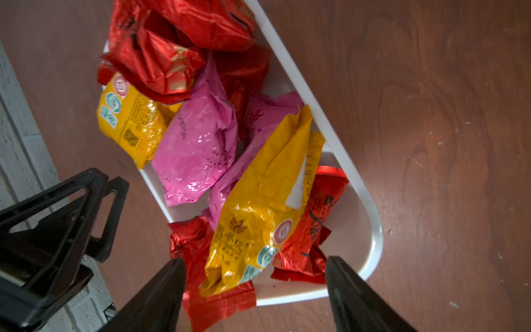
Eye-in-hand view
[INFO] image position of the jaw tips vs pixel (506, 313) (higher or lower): higher
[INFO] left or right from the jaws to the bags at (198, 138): left
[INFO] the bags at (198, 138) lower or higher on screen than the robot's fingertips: higher
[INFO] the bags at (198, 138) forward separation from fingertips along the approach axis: 2.0 in
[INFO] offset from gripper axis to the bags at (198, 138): left: 1.5 in / up: 1.9 in
